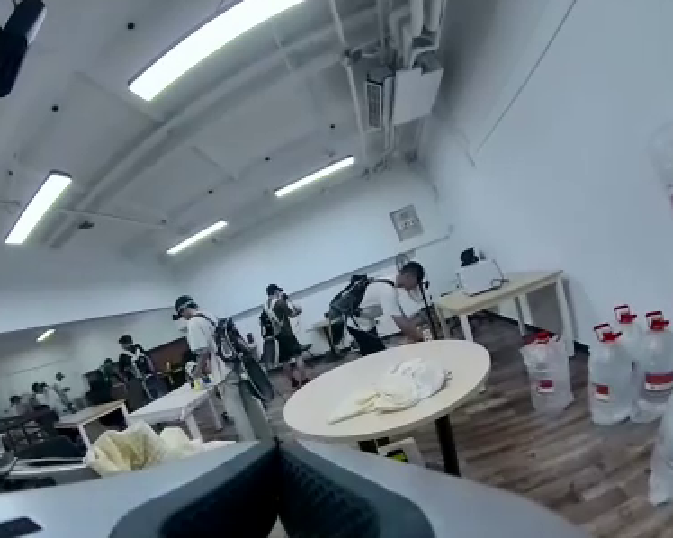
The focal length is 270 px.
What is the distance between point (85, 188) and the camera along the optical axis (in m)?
2.913

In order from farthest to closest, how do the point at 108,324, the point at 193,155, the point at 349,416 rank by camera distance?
the point at 108,324
the point at 193,155
the point at 349,416

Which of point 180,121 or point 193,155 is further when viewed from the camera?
point 193,155

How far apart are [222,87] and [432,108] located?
127.85 inches

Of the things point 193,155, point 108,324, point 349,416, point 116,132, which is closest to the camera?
point 349,416

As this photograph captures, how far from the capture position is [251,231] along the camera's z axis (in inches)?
250.05

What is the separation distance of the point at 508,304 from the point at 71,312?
7.557 metres

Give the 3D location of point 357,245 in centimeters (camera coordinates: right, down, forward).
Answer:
(46.9, -52.5, 616.1)

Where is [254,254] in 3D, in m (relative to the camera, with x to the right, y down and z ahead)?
(-1.965, -0.375, 6.328)

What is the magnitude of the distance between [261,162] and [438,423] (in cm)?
477.6

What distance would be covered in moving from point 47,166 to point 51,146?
0.357m

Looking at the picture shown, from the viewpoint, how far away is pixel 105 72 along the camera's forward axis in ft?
6.011

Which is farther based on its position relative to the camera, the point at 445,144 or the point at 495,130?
the point at 445,144

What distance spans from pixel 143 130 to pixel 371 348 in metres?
3.889

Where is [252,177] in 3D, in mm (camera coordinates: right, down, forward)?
(-1557, -1817, 4963)

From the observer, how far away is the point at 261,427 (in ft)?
8.246

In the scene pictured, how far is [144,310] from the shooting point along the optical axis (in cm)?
509.6

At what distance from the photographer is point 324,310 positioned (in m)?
6.221

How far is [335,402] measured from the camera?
4.087 feet

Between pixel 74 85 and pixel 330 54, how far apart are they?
2.842 meters

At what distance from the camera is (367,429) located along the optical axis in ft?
2.933

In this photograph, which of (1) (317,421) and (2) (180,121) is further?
(2) (180,121)

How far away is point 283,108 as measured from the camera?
3679mm
